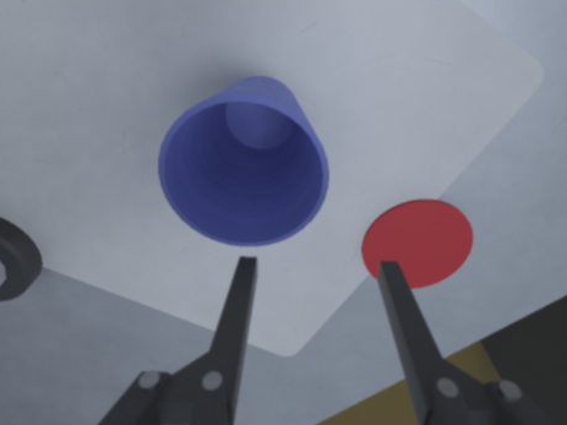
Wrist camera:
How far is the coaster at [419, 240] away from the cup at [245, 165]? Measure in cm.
17.2 cm
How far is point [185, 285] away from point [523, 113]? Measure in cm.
32.6 cm
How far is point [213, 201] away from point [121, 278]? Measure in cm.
19.5 cm
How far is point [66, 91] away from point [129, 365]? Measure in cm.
30.9 cm
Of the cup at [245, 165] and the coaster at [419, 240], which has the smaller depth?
the cup
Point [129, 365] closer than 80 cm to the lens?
yes
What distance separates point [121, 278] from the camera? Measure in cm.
34.5 cm
